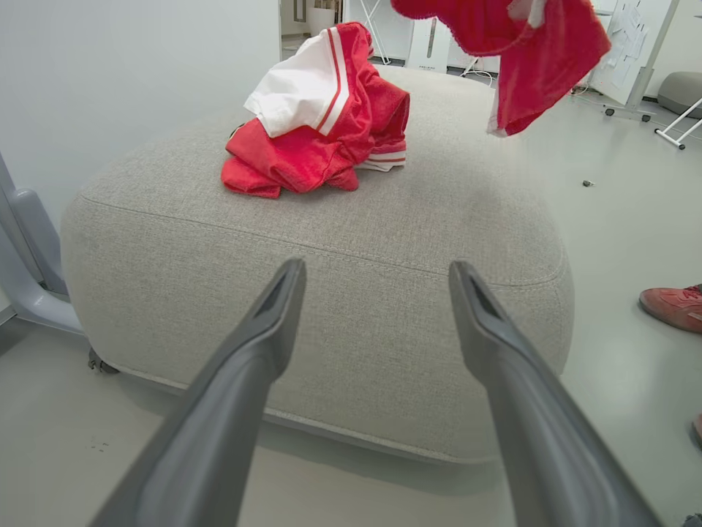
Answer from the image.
Q1. how much farther is pixel (692, 254) compared to pixel (534, 68)
I need it in mm.
A1. 672 mm

Q2. Give an estimate of the distance between pixel (606, 280) and the seat located at (338, 293). I need it in mm.
A2. 816 mm

Q3. I need to know which is nearer the camera, the seat located at (338, 293) or pixel (303, 452).
A3. The seat located at (338, 293)

Q4. Distance of pixel (423, 397) from the lens, in mm?
A4. 333 mm

